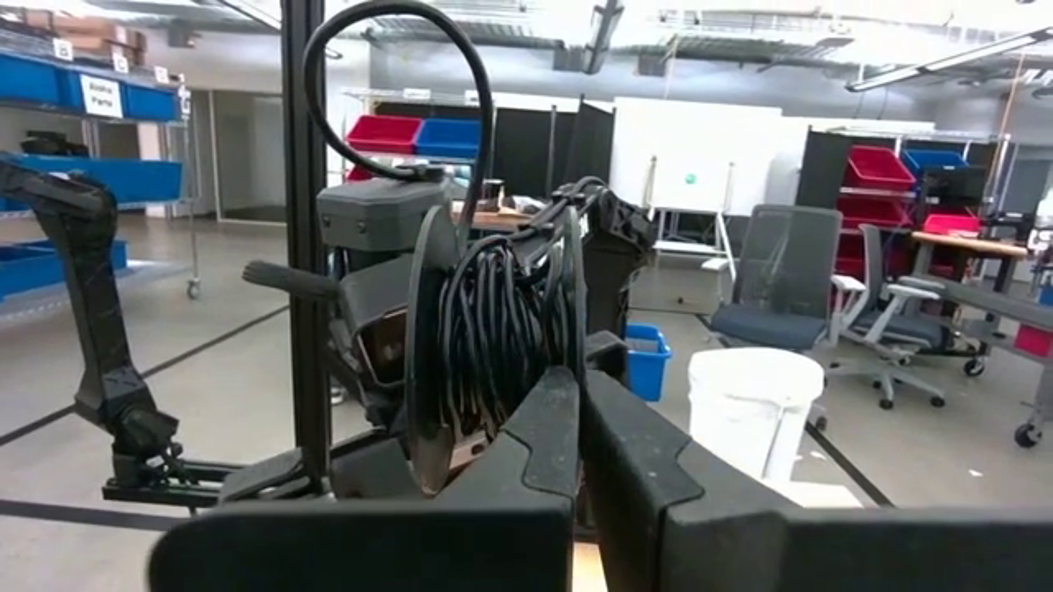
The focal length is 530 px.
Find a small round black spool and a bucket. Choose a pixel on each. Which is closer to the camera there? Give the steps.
Small round black spool: at (436, 254), depth ~ 12.9 cm
Bucket: at (754, 393), depth ~ 168.6 cm
Compare the depths: 12.9 < 168.6
Answer: small round black spool
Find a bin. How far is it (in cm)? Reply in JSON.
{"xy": [649, 347], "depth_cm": 217.1}
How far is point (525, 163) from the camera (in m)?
4.48
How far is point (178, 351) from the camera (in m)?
3.17
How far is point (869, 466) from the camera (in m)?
2.44
